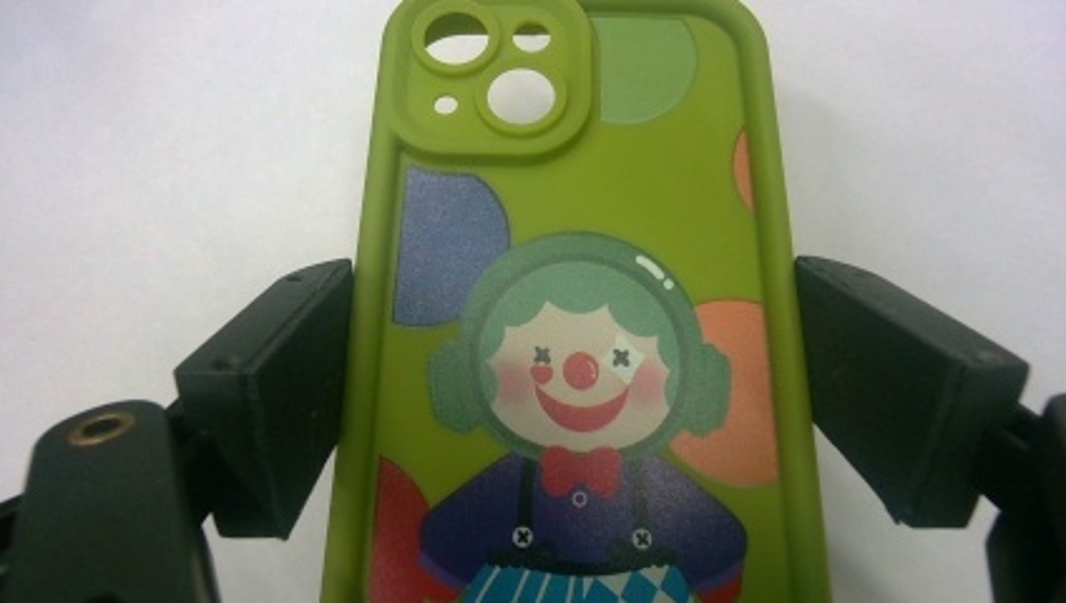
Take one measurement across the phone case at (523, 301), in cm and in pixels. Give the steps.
Actual size ≈ 7.1 cm
Edge pixels: (355, 301), (795, 301)
Apparent size = 795 - 355 = 440 px
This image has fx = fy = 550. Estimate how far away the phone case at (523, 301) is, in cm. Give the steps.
Distance from the camera = focal length * actual size / apparent size = 550 * 7.1 / 440 = 8.9 cm
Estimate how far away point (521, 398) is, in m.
0.09
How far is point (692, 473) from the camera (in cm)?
8.1
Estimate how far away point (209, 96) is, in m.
0.18
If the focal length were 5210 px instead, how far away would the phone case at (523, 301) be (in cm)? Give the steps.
Distance from the camera = focal length * actual size / apparent size = 5210 * 7.1 / 440 = 84.1 cm
